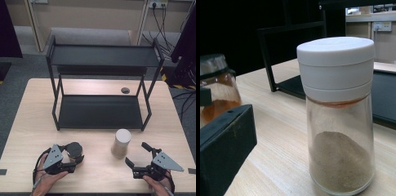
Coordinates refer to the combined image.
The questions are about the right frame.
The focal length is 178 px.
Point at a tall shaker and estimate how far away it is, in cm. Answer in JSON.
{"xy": [336, 113], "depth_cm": 13.6}
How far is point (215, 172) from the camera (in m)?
0.065
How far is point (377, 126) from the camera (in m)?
0.283
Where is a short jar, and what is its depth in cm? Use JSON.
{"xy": [212, 87], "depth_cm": 24.0}
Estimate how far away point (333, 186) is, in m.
0.168
